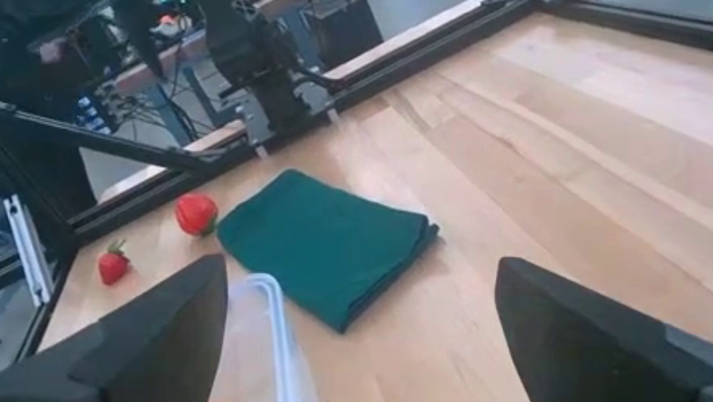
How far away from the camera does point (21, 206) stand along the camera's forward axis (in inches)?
24.51

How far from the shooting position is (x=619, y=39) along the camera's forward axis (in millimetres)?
548

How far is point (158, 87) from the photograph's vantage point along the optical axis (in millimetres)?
1833

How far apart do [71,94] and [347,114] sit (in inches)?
59.72

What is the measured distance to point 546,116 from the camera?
1.602 feet

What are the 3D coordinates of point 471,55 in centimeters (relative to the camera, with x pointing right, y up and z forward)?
(14.7, 18.8, 67.7)

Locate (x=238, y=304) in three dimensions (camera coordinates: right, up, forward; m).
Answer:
(-0.077, -0.067, 0.332)

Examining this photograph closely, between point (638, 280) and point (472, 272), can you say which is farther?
point (472, 272)

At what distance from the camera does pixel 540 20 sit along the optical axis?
2.226ft

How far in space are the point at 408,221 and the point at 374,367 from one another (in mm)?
125

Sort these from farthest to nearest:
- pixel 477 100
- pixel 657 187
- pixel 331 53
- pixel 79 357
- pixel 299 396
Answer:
pixel 331 53 → pixel 477 100 → pixel 657 187 → pixel 299 396 → pixel 79 357

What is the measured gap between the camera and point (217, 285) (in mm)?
90

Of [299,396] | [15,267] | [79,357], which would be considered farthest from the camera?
[15,267]

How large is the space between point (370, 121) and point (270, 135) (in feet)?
0.438

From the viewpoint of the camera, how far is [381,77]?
69.8cm

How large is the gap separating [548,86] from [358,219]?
0.809 feet

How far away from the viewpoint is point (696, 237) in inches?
12.44

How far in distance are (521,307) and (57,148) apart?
773mm

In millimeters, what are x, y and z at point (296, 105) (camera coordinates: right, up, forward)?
(-81, 126, 679)

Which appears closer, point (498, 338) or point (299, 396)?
point (299, 396)

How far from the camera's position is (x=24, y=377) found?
5.5 cm

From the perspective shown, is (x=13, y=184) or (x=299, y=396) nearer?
(x=299, y=396)

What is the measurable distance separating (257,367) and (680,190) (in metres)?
0.312
